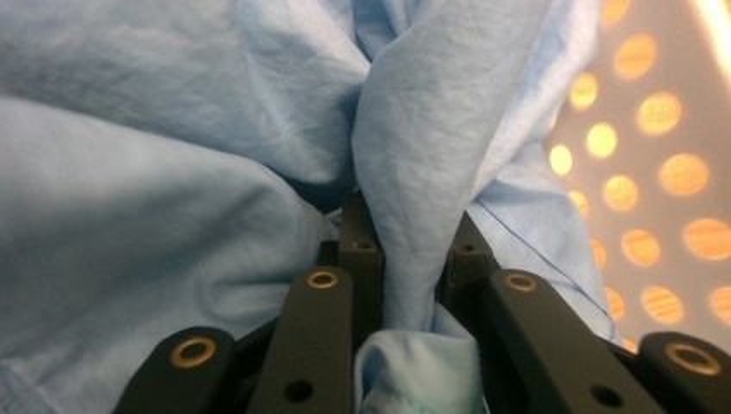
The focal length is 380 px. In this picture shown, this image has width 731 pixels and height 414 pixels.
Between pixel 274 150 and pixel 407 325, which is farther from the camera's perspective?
pixel 274 150

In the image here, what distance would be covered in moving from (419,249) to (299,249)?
4.8cm

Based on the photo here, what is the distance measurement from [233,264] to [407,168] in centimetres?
6.7

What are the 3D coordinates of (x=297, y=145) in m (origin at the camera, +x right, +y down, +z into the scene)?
(-0.021, -0.019, 0.113)

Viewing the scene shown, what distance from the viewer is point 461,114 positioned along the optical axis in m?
0.08

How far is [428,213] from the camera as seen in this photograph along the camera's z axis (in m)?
0.09

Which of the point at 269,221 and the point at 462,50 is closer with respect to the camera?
the point at 462,50

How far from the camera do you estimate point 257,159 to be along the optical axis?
114 millimetres

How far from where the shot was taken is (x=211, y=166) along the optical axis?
4.13 inches

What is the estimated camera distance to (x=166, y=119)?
3.98 inches

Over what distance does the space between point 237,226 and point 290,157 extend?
2.7 cm

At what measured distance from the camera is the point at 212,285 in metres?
0.12

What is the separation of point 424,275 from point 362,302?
0.02 metres

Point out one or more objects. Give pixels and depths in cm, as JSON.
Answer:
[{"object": "blue cloth", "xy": [414, 192], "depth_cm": 8.5}]

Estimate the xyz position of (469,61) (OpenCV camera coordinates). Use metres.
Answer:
(0.021, -0.030, 0.075)

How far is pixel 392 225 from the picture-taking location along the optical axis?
0.09 m

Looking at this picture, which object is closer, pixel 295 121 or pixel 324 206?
pixel 295 121

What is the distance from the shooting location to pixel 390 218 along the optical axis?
0.09 meters
